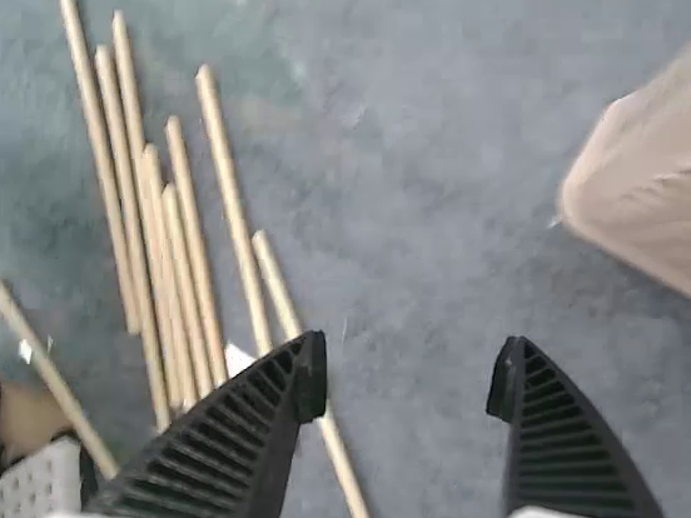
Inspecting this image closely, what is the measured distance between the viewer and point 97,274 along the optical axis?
10.99 inches

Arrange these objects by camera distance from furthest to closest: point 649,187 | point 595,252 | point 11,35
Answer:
point 11,35 > point 595,252 > point 649,187

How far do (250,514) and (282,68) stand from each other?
236 mm

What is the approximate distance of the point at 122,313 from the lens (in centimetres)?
27.7

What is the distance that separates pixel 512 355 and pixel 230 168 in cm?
19.4

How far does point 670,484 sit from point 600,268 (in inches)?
4.01

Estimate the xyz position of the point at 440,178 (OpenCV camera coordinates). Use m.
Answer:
(0.045, -0.038, 0.267)

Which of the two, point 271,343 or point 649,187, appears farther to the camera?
point 271,343

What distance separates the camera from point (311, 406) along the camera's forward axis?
0.120 metres

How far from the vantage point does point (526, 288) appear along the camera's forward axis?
0.851 ft

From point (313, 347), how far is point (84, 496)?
20.2 centimetres

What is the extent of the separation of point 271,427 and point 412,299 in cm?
17.0

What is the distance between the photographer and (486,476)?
0.843ft

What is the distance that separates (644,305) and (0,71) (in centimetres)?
33.2

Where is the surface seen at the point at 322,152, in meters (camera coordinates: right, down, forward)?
(-0.011, -0.052, 0.273)

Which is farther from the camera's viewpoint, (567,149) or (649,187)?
(567,149)

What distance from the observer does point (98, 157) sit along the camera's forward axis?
11.11 inches

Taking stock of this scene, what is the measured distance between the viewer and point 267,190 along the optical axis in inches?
10.81

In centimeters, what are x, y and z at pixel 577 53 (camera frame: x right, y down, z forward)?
(11.0, -9.8, 26.5)

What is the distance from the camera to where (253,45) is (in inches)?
11.03

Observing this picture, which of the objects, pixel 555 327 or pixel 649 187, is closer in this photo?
pixel 649 187

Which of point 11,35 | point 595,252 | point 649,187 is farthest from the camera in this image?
point 11,35

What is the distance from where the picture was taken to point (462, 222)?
264mm
